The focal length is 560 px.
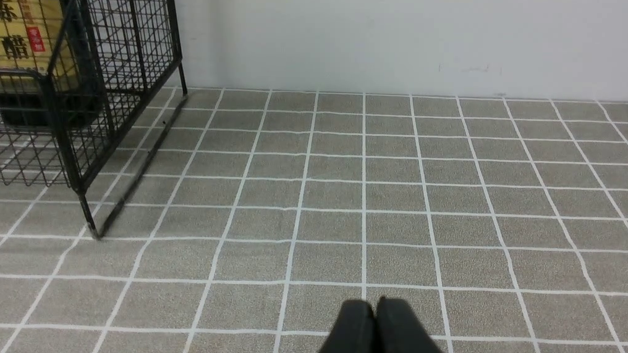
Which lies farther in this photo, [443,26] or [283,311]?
[443,26]

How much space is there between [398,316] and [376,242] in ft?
0.922

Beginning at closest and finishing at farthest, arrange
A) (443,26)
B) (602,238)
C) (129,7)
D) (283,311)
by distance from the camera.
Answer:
(283,311) < (602,238) < (129,7) < (443,26)

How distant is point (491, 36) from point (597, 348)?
0.336 meters

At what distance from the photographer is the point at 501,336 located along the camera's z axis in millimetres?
311

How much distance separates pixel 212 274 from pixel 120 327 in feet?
0.201

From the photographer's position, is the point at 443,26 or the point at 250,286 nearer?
the point at 250,286

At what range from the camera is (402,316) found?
0.336ft

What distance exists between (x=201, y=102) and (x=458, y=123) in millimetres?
253

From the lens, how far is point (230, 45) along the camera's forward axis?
22.40 inches

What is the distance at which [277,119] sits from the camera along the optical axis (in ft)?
1.762

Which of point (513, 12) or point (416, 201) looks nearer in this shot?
point (416, 201)

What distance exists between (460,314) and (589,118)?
12.40 inches

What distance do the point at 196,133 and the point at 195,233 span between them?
147mm

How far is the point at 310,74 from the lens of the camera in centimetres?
57.9

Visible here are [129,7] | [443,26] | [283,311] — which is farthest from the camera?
[443,26]

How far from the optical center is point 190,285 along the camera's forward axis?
34.9cm

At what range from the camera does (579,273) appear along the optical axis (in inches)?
13.94

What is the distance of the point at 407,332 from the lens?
0.096 metres

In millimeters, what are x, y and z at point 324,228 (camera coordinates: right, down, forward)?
(7, 37, 396)

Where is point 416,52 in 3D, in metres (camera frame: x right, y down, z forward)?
(0.103, -0.124, 0.557)

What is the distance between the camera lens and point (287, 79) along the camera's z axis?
585mm

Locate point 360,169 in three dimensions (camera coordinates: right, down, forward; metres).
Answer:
(0.039, -0.006, 0.463)
